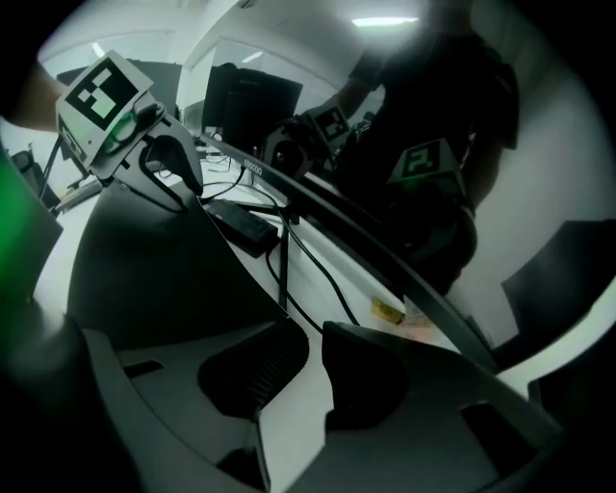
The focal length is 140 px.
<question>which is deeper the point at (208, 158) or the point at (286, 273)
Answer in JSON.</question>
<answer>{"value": "point at (208, 158)"}</answer>
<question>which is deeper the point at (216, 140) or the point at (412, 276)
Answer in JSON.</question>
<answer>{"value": "point at (216, 140)"}</answer>
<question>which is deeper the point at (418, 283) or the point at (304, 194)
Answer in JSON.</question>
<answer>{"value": "point at (304, 194)"}</answer>
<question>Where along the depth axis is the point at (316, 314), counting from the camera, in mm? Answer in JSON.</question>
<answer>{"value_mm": 174}</answer>
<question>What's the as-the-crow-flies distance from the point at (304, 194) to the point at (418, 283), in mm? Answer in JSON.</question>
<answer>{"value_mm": 113}</answer>
